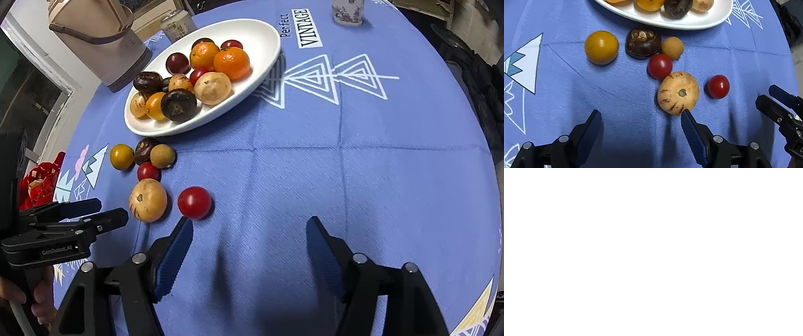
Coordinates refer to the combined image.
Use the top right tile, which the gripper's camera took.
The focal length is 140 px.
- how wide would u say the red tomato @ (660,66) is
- I'd estimate 0.026 meters.
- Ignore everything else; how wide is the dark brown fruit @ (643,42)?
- I'd say 0.039 meters.
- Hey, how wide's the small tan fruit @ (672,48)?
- Looks like 0.026 meters.
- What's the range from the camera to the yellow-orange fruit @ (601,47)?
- 0.130 meters, roughly.
